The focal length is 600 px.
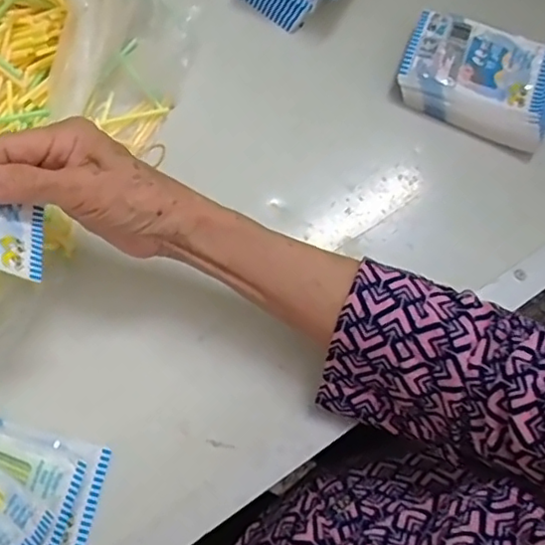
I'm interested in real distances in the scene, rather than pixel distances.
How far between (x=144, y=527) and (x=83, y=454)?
6.0 centimetres

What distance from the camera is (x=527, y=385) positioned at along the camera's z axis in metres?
0.320

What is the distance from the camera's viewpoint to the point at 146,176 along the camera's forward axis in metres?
0.329

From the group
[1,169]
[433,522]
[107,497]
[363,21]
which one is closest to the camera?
[1,169]

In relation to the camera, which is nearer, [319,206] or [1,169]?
[1,169]

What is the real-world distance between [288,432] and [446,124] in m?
0.261

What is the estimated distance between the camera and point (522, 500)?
1.025 ft

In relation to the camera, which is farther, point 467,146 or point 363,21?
point 363,21

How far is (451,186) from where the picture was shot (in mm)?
464

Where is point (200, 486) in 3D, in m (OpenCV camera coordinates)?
(-0.047, 0.137, 0.391)

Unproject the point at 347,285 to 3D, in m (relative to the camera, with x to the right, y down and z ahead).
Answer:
(0.043, 0.007, 0.351)

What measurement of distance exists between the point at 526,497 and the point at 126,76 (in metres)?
0.378

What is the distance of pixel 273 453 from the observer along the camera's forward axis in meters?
0.398

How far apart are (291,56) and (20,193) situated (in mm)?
268

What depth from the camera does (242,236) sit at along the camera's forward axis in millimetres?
351

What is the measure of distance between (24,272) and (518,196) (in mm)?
359

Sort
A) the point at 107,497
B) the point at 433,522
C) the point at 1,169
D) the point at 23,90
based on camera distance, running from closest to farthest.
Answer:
the point at 1,169
the point at 433,522
the point at 107,497
the point at 23,90

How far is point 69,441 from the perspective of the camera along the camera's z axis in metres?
0.383

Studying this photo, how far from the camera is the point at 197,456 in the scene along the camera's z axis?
39.3 centimetres

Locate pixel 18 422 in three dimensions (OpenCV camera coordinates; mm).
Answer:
(-161, 95, 377)

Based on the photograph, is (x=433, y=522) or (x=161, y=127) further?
(x=161, y=127)

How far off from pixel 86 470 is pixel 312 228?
22.4cm

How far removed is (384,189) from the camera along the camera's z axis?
45.5 cm
